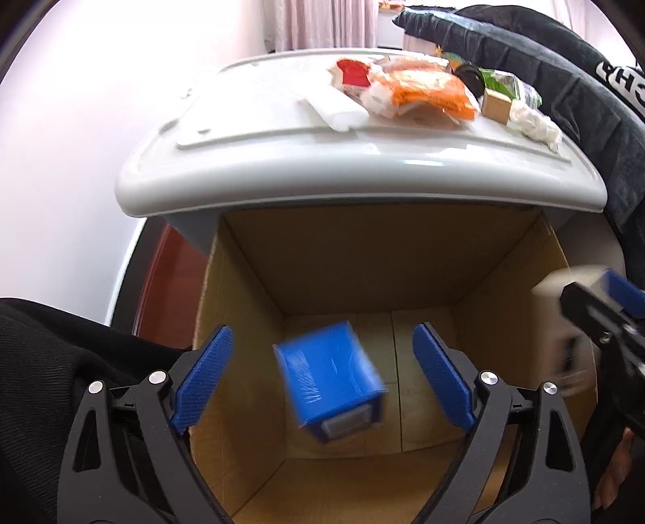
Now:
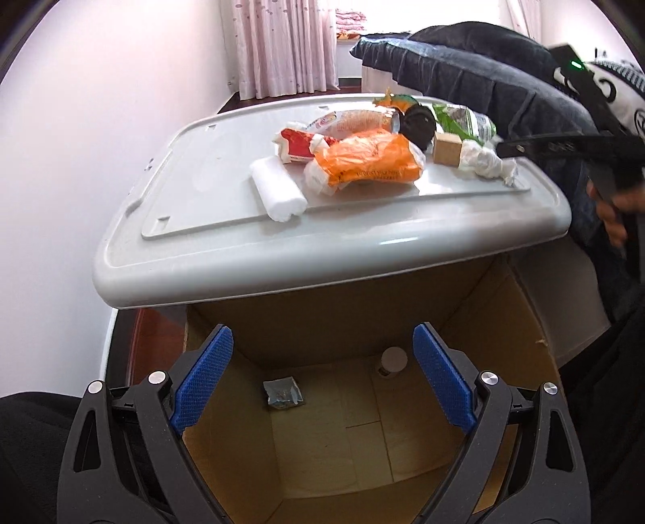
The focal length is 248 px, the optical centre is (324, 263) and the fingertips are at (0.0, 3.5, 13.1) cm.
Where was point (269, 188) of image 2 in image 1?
[326, 102]
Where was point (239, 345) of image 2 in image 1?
[263, 279]
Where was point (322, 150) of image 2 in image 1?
[383, 76]
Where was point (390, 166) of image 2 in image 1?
[450, 98]
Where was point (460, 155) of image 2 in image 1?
[510, 111]
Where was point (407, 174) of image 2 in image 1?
[465, 111]
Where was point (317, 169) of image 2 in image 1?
[378, 89]
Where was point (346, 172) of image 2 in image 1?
[410, 93]
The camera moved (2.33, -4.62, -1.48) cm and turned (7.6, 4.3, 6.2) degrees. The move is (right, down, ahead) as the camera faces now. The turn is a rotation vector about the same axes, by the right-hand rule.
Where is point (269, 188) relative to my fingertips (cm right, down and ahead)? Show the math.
Same point in image 1: (326, 102)
Lens distortion: too large to triangulate
Depth ≈ 21.8 cm
Right of the camera ≈ -5.1 cm
Down from the camera ≈ -6.9 cm
Offset = (right, down, depth) - fingertips = (-5.1, -6.9, 21.8) - (0.0, 3.5, 13.1) = (-5.1, -10.4, 8.7) cm
Between the fingers? no
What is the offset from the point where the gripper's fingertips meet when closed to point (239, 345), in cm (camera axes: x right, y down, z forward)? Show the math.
Same point in image 1: (263, 279)
Lens distortion: too large to triangulate
Depth ≈ 33.5 cm
Right of the camera ≈ -12.5 cm
Down from the camera ≈ 12.1 cm
Offset = (right, down, depth) - fingertips = (-12.5, 12.1, 33.5) - (0.0, 3.5, 13.1) = (-12.5, 8.6, 20.4) cm
Between the fingers? no
